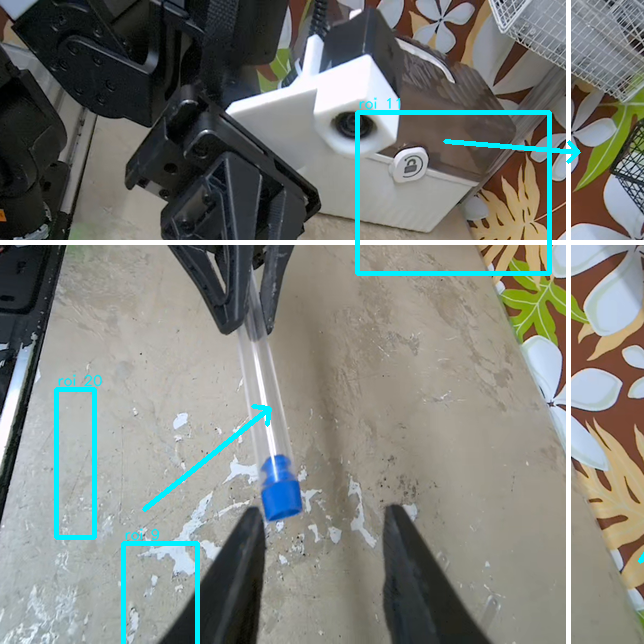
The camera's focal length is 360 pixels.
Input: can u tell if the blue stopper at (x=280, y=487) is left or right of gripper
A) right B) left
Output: B
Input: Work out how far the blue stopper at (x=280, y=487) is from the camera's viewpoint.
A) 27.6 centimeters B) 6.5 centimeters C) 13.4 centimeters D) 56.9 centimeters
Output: C
